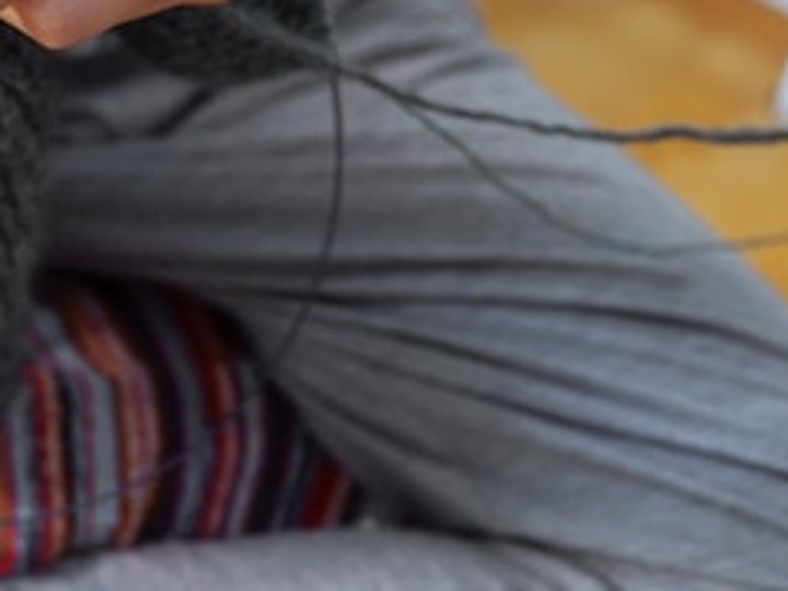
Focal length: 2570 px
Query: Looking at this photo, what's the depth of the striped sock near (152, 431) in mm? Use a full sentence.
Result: Relative to the camera, the striped sock near (152, 431) sits at a depth of 665 millimeters.
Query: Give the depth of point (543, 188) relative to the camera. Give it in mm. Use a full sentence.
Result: The depth of point (543, 188) is 656 millimeters.
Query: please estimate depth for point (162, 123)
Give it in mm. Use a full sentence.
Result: The range from the camera to point (162, 123) is 682 millimeters.
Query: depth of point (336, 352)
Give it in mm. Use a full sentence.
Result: Point (336, 352) has a depth from the camera of 650 millimeters.
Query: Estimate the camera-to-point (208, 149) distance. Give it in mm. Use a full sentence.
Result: Point (208, 149) has a depth from the camera of 669 millimeters.
